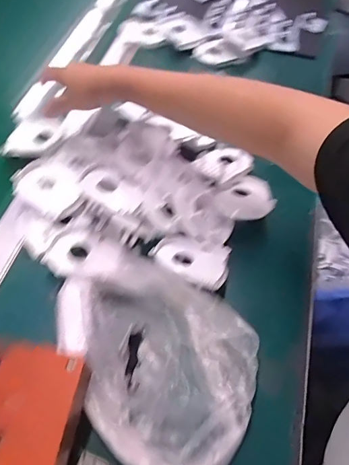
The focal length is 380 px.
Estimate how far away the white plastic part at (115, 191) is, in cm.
47.1
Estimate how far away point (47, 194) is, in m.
0.468
